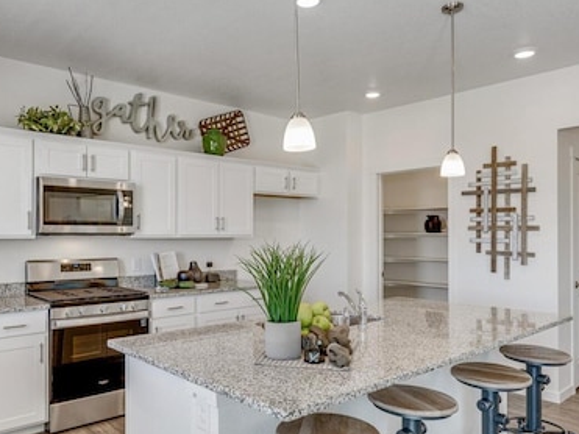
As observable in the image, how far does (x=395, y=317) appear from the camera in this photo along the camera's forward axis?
2920 millimetres

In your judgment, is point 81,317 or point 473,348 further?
point 81,317

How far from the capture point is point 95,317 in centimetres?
346

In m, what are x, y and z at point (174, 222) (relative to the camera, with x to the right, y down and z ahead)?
(-1.01, 0.05, 4.29)

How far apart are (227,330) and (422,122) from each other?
343 cm

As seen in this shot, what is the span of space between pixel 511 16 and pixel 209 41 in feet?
6.22

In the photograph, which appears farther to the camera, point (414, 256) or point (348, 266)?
point (414, 256)

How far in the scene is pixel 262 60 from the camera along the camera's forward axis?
12.7ft

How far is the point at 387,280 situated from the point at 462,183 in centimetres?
216

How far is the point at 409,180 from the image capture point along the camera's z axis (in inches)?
259

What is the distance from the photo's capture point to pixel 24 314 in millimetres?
3181

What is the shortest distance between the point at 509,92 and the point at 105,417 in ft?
13.8

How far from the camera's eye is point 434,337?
2.34 metres

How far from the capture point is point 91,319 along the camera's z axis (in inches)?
135

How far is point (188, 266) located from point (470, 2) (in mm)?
3111

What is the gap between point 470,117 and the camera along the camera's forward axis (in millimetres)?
4754

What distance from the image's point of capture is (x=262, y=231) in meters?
5.50

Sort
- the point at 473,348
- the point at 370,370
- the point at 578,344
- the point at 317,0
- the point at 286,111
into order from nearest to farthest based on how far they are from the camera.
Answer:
the point at 370,370
the point at 473,348
the point at 317,0
the point at 578,344
the point at 286,111

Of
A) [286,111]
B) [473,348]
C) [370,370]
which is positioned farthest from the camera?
[286,111]

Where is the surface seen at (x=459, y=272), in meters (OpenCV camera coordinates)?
(1.55, 0.52, 4.73)

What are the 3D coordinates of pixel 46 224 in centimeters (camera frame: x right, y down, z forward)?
(-176, 5, 350)

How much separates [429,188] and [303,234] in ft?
5.69

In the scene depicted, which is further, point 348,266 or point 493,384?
point 348,266
